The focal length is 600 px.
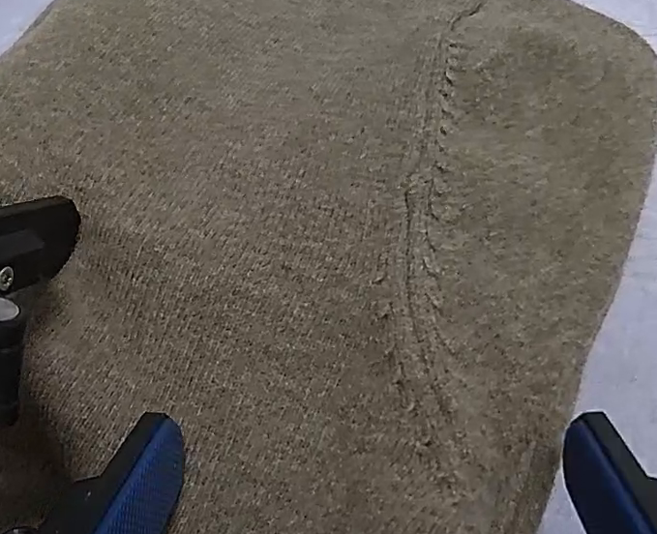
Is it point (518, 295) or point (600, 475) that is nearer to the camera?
point (600, 475)

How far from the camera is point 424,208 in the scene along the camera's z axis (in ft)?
0.452

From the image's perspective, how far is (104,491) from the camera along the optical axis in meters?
0.085

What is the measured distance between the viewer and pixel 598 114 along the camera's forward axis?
0.503 feet

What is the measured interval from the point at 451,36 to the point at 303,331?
102mm

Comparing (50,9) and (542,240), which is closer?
(542,240)

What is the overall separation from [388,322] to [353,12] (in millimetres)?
125

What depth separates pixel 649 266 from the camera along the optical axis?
0.560 ft

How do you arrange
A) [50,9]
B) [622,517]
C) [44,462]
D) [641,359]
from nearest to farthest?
[622,517]
[44,462]
[641,359]
[50,9]

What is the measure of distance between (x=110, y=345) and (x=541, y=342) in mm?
95

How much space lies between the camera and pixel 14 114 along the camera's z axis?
0.487ft

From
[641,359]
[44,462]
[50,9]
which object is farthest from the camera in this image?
[50,9]

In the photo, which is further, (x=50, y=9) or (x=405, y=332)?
(x=50, y=9)

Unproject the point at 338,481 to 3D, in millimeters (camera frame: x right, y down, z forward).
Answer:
(1, 40, 106)

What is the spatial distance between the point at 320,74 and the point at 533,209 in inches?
2.93

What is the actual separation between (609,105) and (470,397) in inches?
3.94

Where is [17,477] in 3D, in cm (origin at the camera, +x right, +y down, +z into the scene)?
(-7.3, 4.8, 11.9)

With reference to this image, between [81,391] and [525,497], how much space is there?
99 mm

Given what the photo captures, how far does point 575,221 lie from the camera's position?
13.6 centimetres

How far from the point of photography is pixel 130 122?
6.10 inches

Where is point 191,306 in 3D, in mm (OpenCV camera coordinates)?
(-31, 9, 131)

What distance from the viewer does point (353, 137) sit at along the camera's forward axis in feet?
0.498

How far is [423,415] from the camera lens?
0.108 metres
